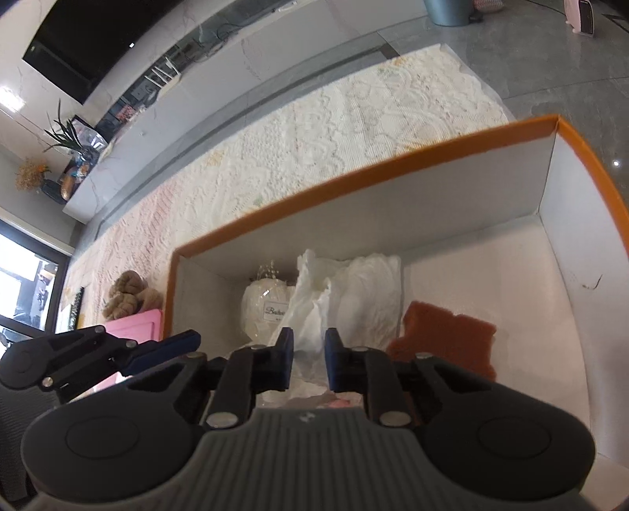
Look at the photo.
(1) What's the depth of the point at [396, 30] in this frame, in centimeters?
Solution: 105.5 centimeters.
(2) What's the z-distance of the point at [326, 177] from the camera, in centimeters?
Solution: 32.6 centimeters.
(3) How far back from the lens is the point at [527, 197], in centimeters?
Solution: 17.1 centimeters.
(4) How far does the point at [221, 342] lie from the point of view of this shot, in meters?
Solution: 0.233 meters.
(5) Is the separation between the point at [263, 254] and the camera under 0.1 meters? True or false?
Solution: False.
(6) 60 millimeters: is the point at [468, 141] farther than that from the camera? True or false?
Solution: True.
